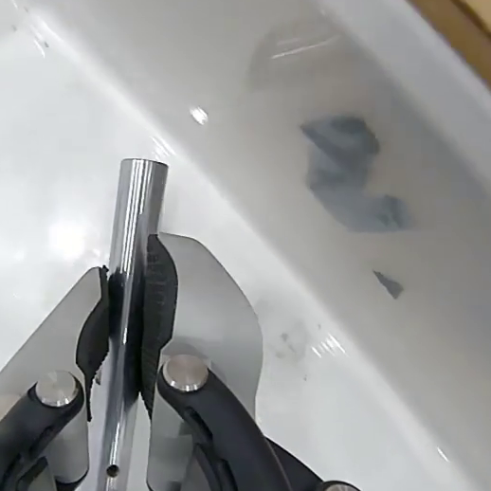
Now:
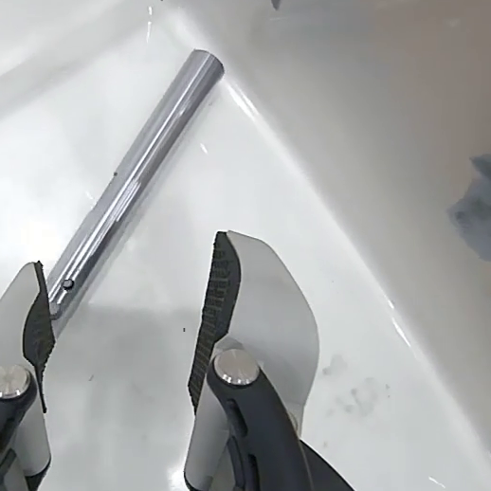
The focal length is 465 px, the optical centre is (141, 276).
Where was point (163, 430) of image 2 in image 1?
hidden
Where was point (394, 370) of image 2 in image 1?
[312, 352]
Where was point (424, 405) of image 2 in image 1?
[348, 384]
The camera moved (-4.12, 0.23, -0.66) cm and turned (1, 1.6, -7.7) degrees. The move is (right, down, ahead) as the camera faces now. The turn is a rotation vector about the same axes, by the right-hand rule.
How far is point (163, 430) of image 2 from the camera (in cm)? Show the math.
In image 1: hidden, so can't triangulate
Estimated depth ≈ 16.1 cm
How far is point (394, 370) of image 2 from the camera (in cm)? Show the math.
In image 1: (312, 352)
Lens distortion: too large to triangulate
Estimated depth ≈ 16.1 cm
